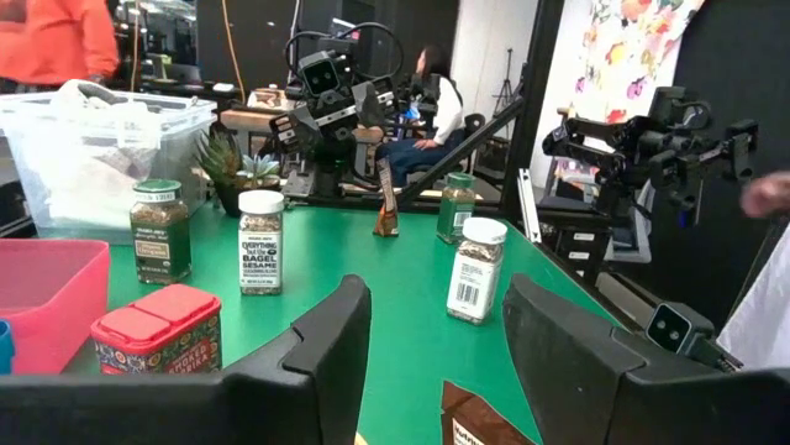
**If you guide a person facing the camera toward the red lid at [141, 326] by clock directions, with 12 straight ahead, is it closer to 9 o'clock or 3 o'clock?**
3 o'clock

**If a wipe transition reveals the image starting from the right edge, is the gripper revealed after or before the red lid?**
before

